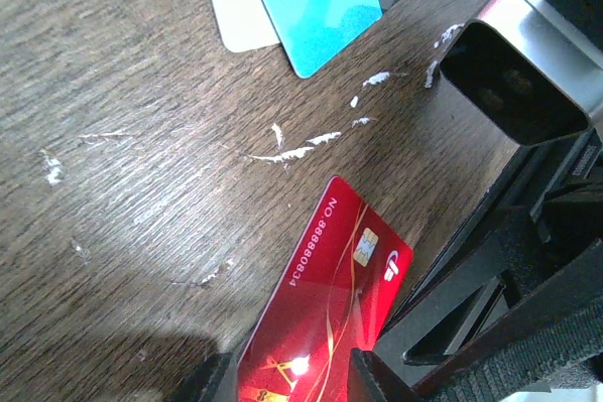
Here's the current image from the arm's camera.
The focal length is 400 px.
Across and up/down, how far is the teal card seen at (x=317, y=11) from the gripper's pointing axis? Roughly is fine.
You'd move 1 centimetre to the right and 8 centimetres up.
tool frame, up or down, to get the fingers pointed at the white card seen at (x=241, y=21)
The gripper should go up.
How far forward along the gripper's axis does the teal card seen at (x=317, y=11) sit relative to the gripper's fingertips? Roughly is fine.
Estimated 3 centimetres.
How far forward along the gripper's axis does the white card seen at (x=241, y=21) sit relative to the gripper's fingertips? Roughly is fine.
Estimated 2 centimetres.
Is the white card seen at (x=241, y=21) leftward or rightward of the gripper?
Left, that's it.
